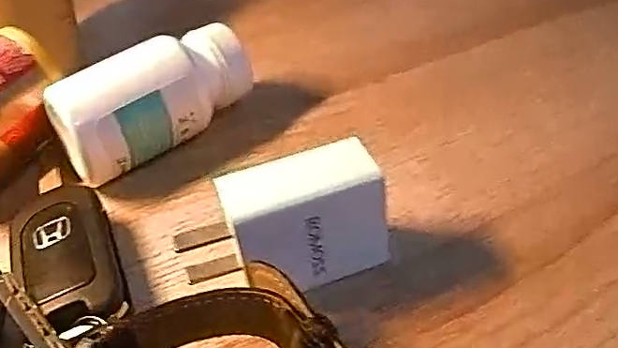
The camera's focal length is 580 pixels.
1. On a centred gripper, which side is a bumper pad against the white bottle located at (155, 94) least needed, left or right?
Right.
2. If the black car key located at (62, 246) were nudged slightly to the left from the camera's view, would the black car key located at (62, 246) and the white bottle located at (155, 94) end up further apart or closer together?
Further apart.
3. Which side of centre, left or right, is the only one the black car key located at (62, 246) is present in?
Left.
